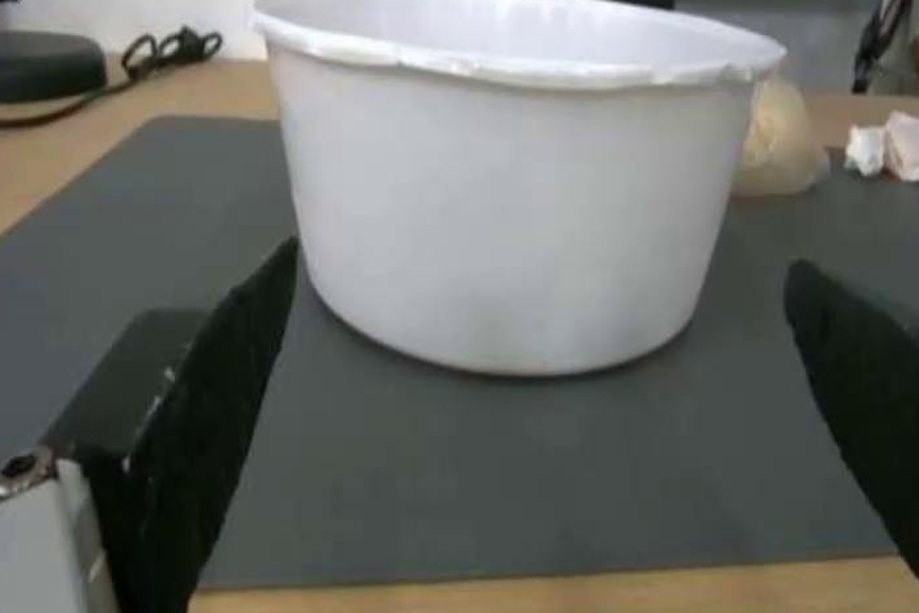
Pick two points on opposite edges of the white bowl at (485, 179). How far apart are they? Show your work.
Actual size ≈ 16.9 cm
Endpoints: (287, 159), (725, 204)
Size in the image = √((725 − 287)² + (204 − 159)²) = 440 px
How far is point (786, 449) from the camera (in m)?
0.218
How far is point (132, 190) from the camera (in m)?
0.356
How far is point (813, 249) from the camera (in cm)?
36.6
